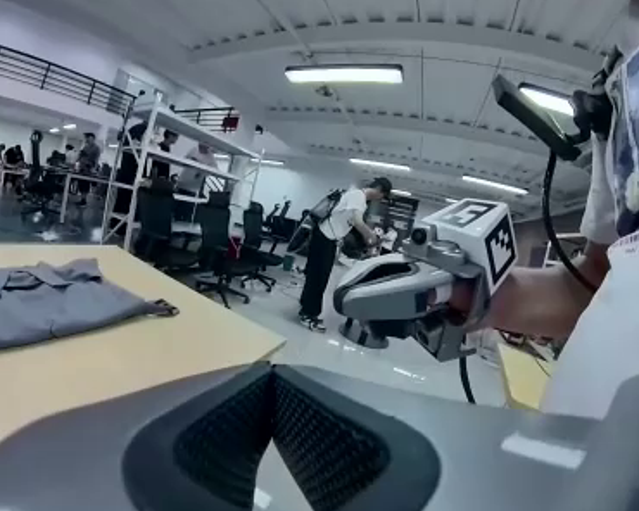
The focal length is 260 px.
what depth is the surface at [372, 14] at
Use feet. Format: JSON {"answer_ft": 5.5}
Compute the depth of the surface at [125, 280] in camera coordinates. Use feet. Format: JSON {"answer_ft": 2.4}
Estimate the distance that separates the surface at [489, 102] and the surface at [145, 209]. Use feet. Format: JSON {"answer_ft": 12.6}
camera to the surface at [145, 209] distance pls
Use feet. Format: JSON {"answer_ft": 6.7}
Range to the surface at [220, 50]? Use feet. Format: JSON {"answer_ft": 7.6}
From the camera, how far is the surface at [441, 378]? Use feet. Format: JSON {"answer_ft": 7.6}
